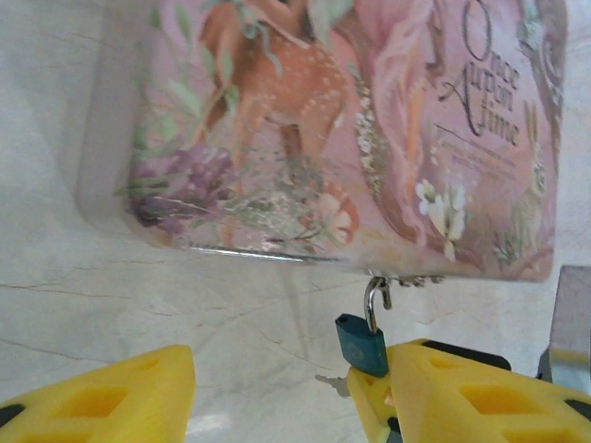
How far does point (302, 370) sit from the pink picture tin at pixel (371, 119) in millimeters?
153 mm
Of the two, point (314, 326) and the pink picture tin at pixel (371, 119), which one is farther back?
point (314, 326)
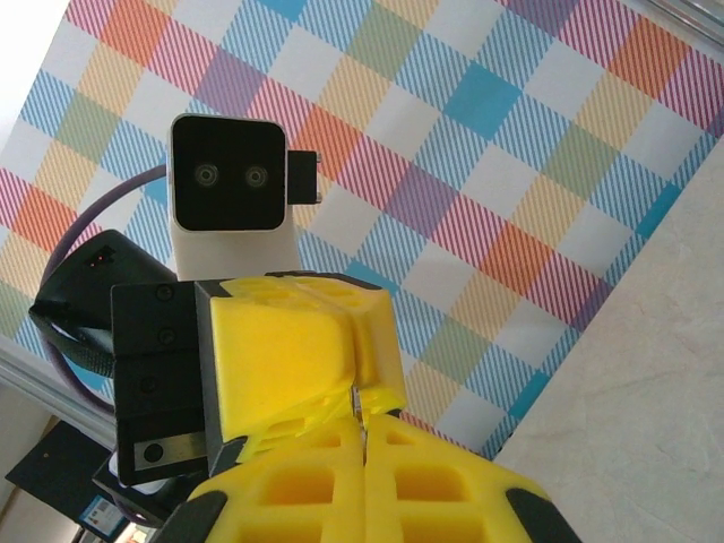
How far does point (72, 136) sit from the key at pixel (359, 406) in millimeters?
810 mm
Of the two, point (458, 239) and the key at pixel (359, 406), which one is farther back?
point (458, 239)
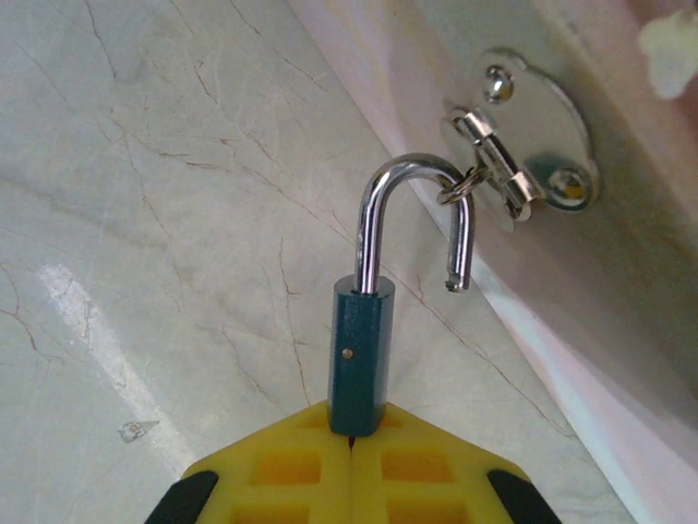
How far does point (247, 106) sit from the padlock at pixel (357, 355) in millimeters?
91 mm
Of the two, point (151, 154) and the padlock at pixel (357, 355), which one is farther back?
point (151, 154)
